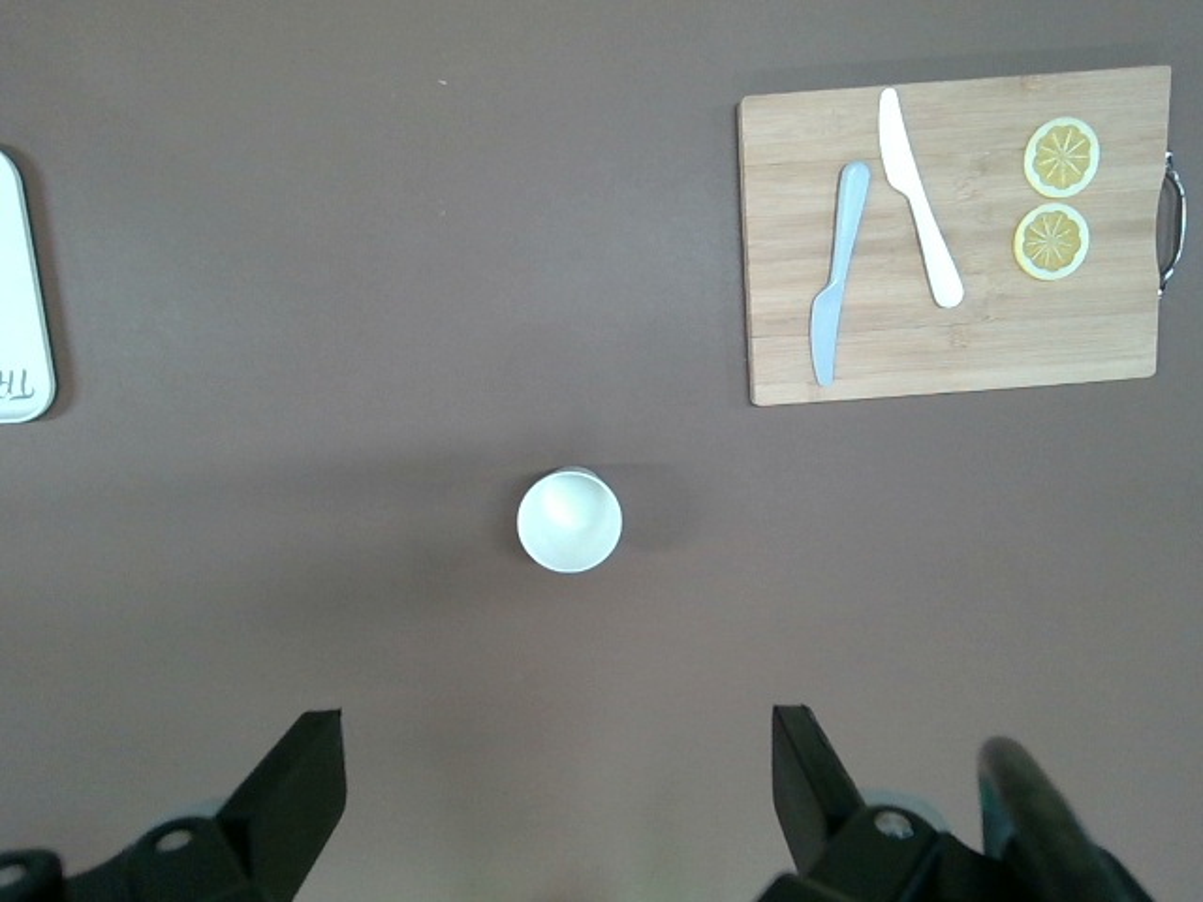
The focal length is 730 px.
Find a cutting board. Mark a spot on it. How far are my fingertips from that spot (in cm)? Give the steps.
Where the fingertips would meet: at (557, 718), depth ≈ 16.4 cm
Cutting board: at (950, 237), depth ≈ 56.9 cm
Forward = object depth − fingertip depth = 56.9 − 16.4 = 40.5 cm
Right of the fingertips ≈ 28.2 cm
Down from the fingertips ≈ -23.0 cm
Total distance = √(forward² + right² + down²) = √(40.5² + 28.2² + (-23.0)²) = 54.4 cm
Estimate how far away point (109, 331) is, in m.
0.588
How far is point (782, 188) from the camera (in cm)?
56.4
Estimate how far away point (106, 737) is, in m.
0.641
